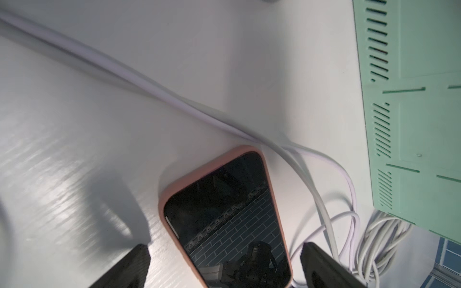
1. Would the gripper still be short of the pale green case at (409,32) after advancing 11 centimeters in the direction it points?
no
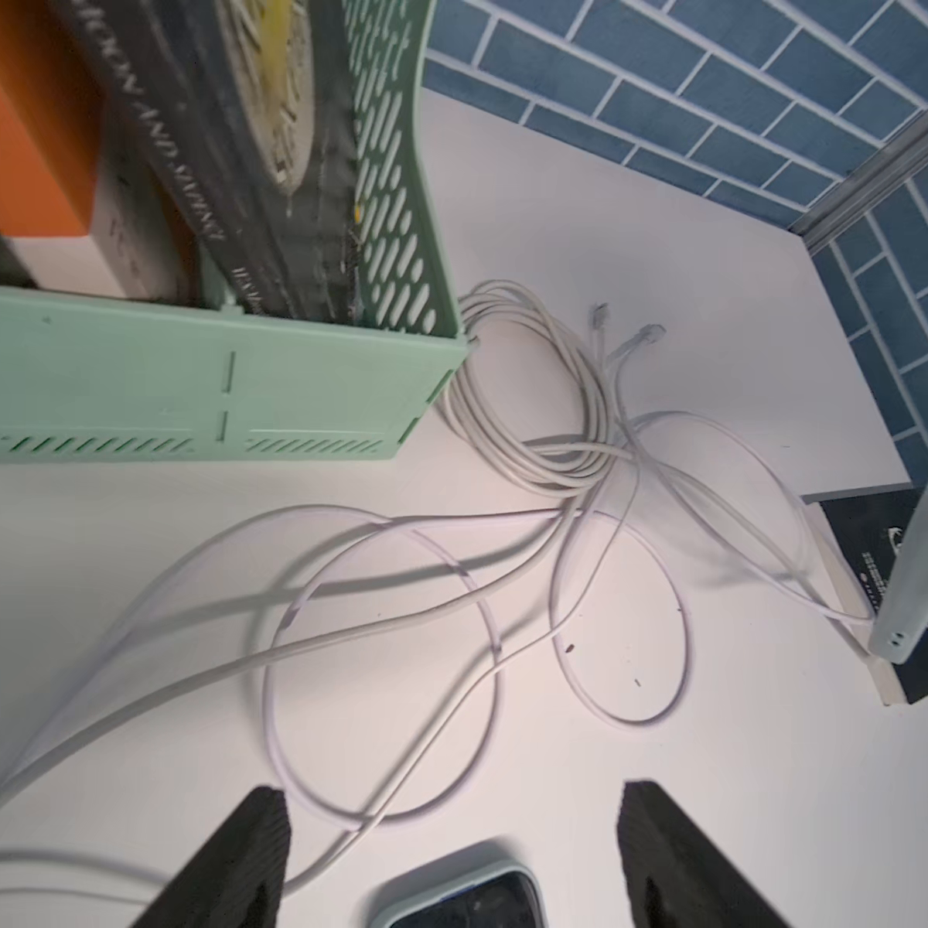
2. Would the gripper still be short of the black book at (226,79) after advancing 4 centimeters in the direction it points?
yes
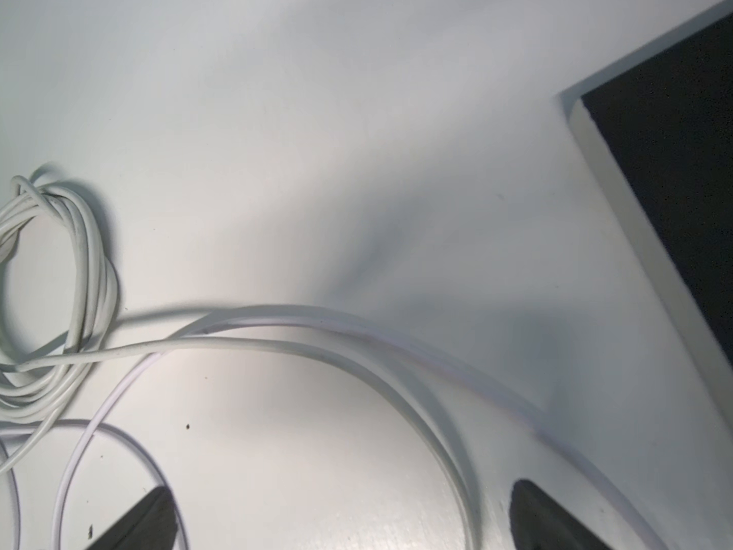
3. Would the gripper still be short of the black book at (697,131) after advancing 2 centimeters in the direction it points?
yes
